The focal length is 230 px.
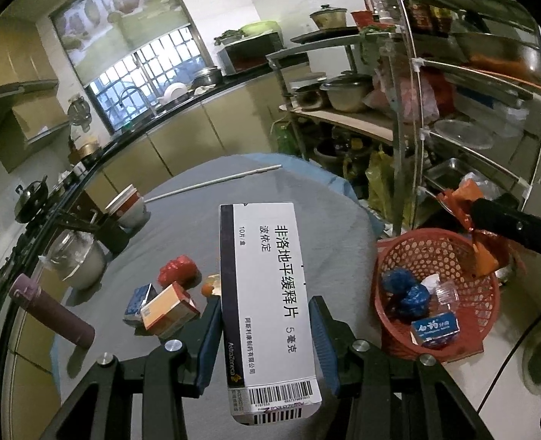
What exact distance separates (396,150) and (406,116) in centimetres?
10.2

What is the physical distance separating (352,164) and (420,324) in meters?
0.70

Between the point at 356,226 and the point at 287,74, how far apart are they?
5.011 ft

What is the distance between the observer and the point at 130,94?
1677 mm

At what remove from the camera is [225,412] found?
0.680 feet

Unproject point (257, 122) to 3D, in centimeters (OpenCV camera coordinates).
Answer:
(-8.9, -70.7, 158.2)

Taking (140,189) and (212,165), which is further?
(140,189)

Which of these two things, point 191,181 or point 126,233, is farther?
point 191,181

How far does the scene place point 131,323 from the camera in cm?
32.7

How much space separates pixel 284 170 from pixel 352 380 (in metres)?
0.51

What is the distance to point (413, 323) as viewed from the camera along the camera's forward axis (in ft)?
1.09

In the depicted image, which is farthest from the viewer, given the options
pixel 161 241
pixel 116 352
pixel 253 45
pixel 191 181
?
pixel 253 45

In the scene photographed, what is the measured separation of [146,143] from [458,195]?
1660 millimetres

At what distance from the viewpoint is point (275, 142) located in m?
1.72

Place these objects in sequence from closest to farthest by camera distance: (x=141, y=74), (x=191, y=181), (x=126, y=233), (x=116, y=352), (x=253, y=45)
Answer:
(x=116, y=352), (x=126, y=233), (x=191, y=181), (x=253, y=45), (x=141, y=74)

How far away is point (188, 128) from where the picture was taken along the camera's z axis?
4.706 ft

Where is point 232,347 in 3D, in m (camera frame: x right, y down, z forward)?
(-0.017, 0.058, 0.096)

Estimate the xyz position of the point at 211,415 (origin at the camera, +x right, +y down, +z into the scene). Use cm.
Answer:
(-7.2, 23.9, 20.6)

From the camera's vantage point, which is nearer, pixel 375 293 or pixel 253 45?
pixel 375 293

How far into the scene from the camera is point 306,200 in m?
0.44

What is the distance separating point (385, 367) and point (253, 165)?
61.3 centimetres

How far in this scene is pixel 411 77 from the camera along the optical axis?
396 mm

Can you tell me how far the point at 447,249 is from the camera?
35.0cm
